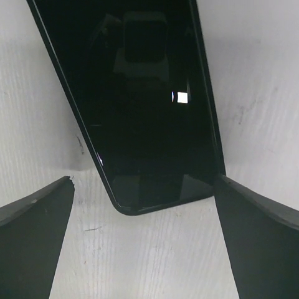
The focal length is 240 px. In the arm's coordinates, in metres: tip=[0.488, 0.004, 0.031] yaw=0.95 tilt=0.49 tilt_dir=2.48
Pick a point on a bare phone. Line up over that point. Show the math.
Bare phone: at (144, 106)
Spot straight below the gripper: (141, 170)
Error right in the picture ~ 0.003 m
Error up in the picture ~ 0.043 m
Picture right, in the arm's axes = (cos(yaw), sin(yaw)) = (cos(0.95), sin(0.95)) = (0.582, 0.813)
Picture up, in the arm's axes = (-sin(yaw), cos(yaw)) = (-0.813, 0.582)
Move = error right * picture right + error up * picture up = 0.003 * (0.582, 0.813) + 0.043 * (-0.813, 0.582) = (-0.033, 0.027) m
New position = tip + move = (0.488, 0.004) + (-0.033, 0.027) = (0.455, 0.031) m
Distance to move = sqrt((-0.033)**2 + 0.027**2) = 0.043 m
Lined up before the move (within 0.02 m)? 0.043 >= 0.02, so no
